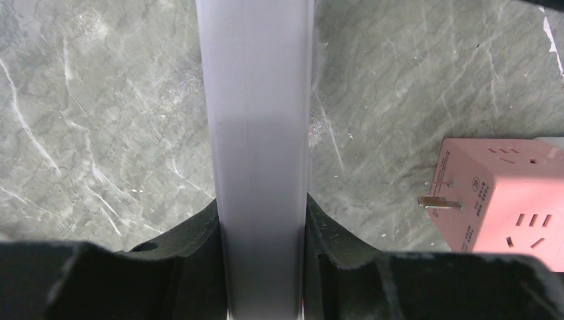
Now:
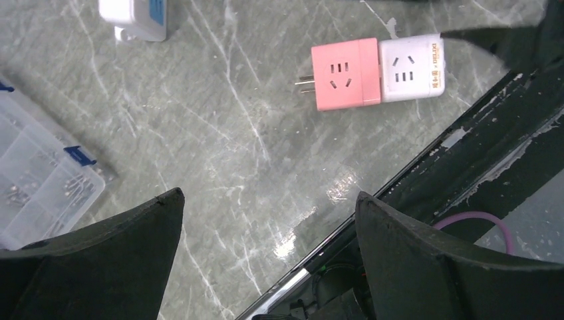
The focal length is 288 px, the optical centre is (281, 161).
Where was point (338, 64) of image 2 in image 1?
[535, 215]
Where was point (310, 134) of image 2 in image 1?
[401, 238]
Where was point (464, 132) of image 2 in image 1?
out of view
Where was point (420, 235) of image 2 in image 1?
on the gripper
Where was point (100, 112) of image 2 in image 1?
[47, 196]
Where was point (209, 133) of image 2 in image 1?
hidden
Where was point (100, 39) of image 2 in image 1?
[27, 63]
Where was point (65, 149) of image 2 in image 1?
out of view
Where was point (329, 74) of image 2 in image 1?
[511, 226]
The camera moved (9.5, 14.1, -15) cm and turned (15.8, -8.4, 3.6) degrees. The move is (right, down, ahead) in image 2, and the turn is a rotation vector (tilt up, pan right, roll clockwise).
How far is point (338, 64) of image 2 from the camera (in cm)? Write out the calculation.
Same point in image 1: (535, 215)
Lens distortion: small
Without the rotation = (535, 215) rotated by (-15.8, 8.4, -3.6) degrees = (662, 299)
Shift in x = 662 - 338 = 324 px
Pixels from centre = 662 - 281 = 381 px
Depth = (focal length · move right - pixels from centre · move ahead) / shift = (288 · 9.5 - 381 · (-15)) / 324 = (2736 - (-5715)) / 324 = 8451 / 324 = 26.1 cm
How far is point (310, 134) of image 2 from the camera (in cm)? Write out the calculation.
Same point in image 1: (401, 238)
Lens distortion: small
Without the rotation = (401, 238) rotated by (-15.8, 8.4, -3.6) degrees = (483, 333)
Shift in y = 333 - 134 = 199 px
Pixels from centre = 333 - 161 = 172 px
Depth = (focal length · move down - pixels from centre · move ahead) / shift = (288 · 14.1 - 172 · (-15)) / 199 = (4060.8 - (-2580)) / 199 = 6640.8 / 199 = 33.4 cm
